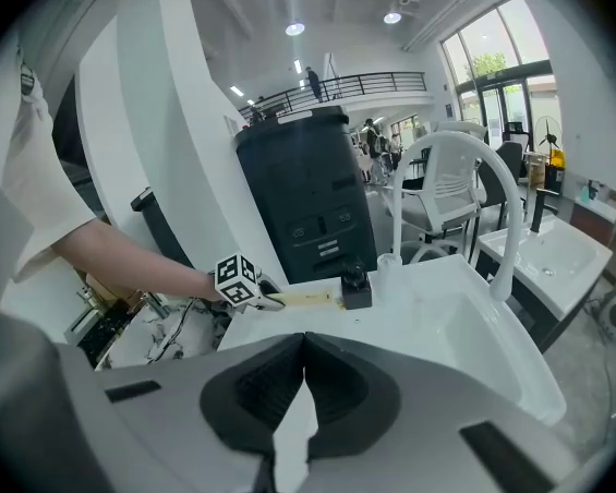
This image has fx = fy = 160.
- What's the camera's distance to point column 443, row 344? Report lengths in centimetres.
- 26.0cm
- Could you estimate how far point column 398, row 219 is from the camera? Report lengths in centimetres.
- 29.0cm
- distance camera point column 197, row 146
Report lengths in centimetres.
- 33.5cm
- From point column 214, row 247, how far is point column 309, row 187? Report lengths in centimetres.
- 43.9cm
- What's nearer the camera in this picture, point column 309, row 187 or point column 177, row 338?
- Point column 177, row 338
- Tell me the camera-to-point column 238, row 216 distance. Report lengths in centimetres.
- 48.6cm
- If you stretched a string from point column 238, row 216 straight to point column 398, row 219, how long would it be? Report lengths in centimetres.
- 43.7cm
